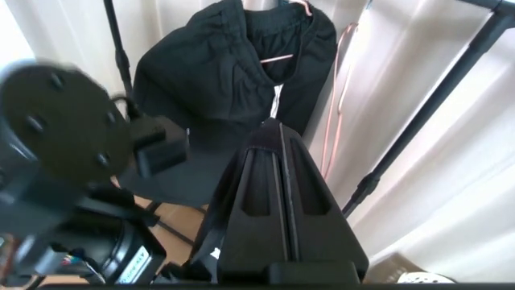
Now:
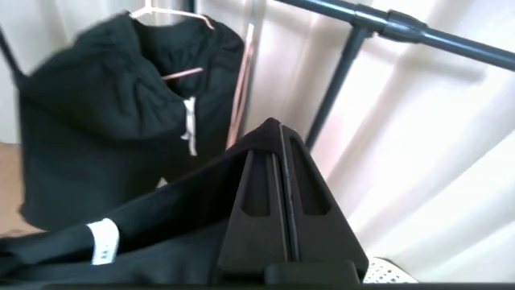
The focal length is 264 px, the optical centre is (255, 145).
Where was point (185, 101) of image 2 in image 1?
[275, 87]
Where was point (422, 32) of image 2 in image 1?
out of view
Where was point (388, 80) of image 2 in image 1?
[497, 81]
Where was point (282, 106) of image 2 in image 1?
[360, 102]
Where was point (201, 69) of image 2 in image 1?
[292, 56]
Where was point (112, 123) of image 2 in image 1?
[208, 102]
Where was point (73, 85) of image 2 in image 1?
[182, 63]
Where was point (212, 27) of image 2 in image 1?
[310, 14]
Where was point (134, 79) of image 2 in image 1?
[234, 61]
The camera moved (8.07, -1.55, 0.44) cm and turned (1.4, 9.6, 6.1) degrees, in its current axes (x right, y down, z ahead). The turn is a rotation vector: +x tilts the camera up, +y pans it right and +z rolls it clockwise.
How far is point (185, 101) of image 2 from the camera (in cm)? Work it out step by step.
In image 1: (275, 87)
Lens distortion: small
With the camera's turn undone = (275, 87) rotated by (-1.4, -9.6, -6.1) degrees = (225, 94)
Disparity in x = 225 − 185 = 40 px
Pixels from centre = 225 − 255 = -30 px
Depth = (focal length × move right − pixels from centre × move ahead) / disparity = (264 × 8.07 − (-30) × 0.44) / 40 = (2130.48 − (-13.2)) / 40 = 2143.68 / 40 = 53.6 cm
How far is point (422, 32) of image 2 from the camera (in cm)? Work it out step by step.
In image 1: out of view, so can't triangulate
Estimated depth ≈ 32.9 cm
